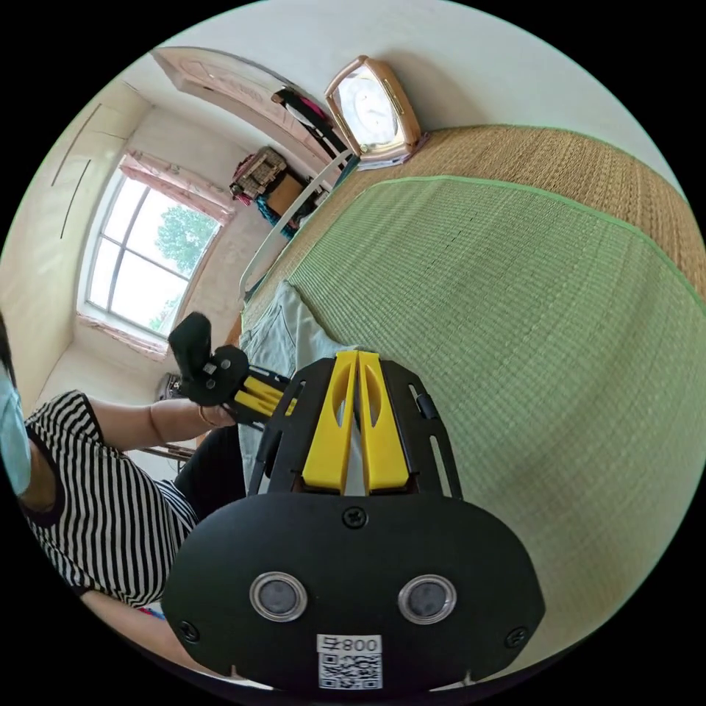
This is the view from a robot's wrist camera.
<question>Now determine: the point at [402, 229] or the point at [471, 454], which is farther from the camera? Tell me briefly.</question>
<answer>The point at [402, 229] is more distant.</answer>
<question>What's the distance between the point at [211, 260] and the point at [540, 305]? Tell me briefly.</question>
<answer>Around 136.8 inches, point to point.</answer>
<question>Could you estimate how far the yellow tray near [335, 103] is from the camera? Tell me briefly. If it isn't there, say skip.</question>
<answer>skip</answer>
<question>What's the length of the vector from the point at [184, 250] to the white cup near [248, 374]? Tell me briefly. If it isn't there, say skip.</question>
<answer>skip</answer>
